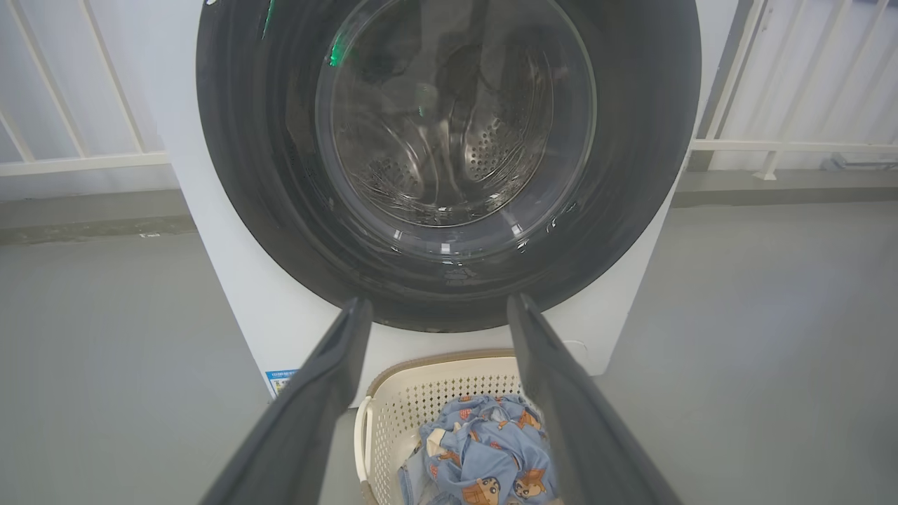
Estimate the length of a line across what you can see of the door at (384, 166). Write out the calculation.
True span ≈ 46.0 cm
Opposite edges: (214, 166), (678, 166)
Span in pixels = 678 - 214 = 464 px
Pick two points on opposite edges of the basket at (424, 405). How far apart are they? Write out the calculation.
True span ≈ 23.8 cm
Opposite edges: (356, 469), (485, 349)
Span in pixels = √((485 - 356)² + (469 - 349)²) = 176 px
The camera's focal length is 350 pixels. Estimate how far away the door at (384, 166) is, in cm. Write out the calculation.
Depth = focal length × true span / span in pixels = 350 × 46.0 / 464 = 34.7 cm
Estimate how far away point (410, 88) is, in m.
0.376
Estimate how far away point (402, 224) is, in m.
0.448
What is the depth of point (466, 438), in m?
0.453
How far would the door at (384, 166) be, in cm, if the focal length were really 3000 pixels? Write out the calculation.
Depth = focal length × true span / span in pixels = 3000 × 46.0 / 464 = 297.4 cm
